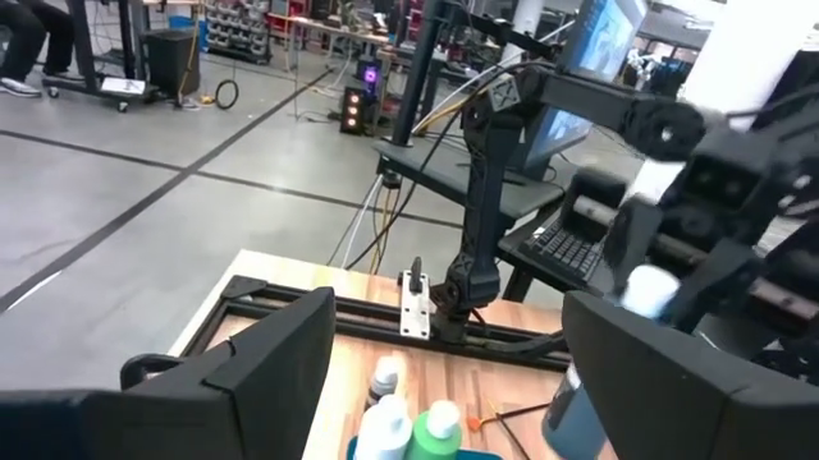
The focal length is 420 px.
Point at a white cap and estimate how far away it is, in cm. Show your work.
Location: (444, 414)
Opposite edges: (427, 416), (459, 423)
Span in pixels = √((459 − 427)² + (423 − 416)²) = 33 px
Actual span ≈ 3.0 cm
Distance from the camera = focal length × actual span / span in pixels = 420 × 3.0 / 33 = 38.2 cm
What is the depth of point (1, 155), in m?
2.50
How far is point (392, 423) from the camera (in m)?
0.38
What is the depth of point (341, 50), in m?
5.82
